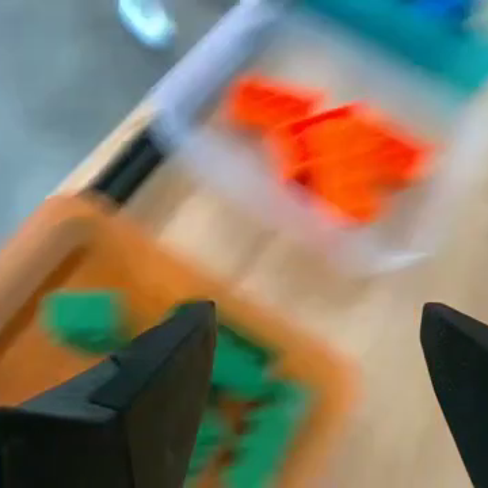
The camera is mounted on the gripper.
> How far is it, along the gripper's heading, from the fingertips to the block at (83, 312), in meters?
0.083 m.
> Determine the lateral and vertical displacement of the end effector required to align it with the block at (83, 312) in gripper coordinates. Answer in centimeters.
Left by 10.4 cm and down by 4.1 cm.
